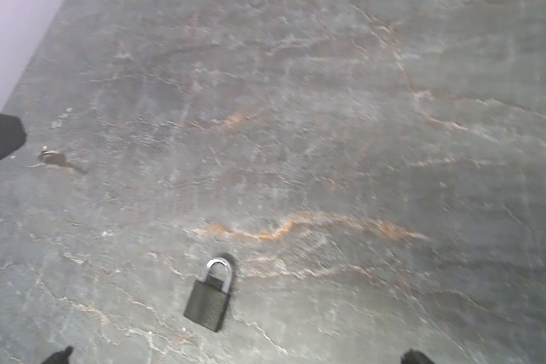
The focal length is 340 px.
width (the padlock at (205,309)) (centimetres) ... 3.1
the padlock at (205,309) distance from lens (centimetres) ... 26.4
